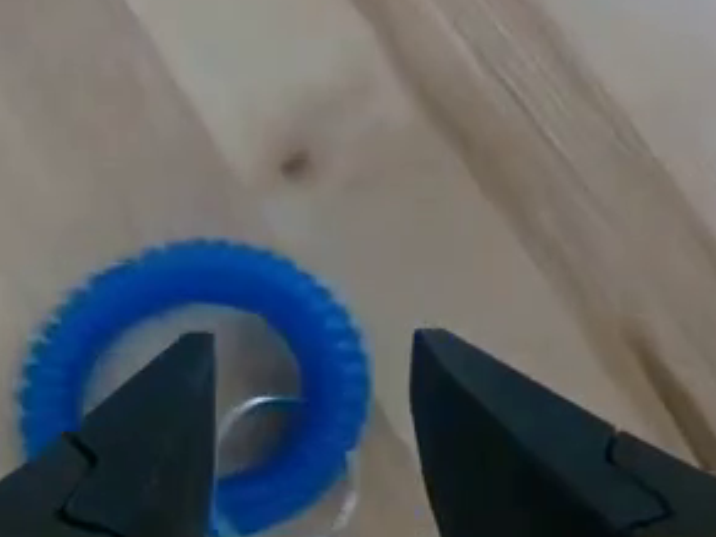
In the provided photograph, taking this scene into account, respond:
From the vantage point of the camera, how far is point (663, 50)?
13.5cm

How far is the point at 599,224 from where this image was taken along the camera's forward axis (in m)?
0.134

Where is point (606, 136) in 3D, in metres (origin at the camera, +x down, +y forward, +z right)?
(-0.022, 0.134, 0.040)

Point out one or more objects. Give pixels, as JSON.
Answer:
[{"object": "blue coil ring", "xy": [324, 359]}]

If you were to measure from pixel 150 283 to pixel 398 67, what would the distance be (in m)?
0.054

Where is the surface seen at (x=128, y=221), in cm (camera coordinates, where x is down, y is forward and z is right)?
(-0.8, 13.2, -3.9)

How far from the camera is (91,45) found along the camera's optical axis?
0.133 metres

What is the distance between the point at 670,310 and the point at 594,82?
3.8 centimetres

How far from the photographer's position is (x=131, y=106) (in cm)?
13.3

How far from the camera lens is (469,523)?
91 mm

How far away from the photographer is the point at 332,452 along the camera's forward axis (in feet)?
0.408

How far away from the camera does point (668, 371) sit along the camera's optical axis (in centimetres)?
13.3

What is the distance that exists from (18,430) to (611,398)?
9.8 cm

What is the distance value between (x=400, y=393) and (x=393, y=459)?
11mm

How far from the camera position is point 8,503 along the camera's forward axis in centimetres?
5.9
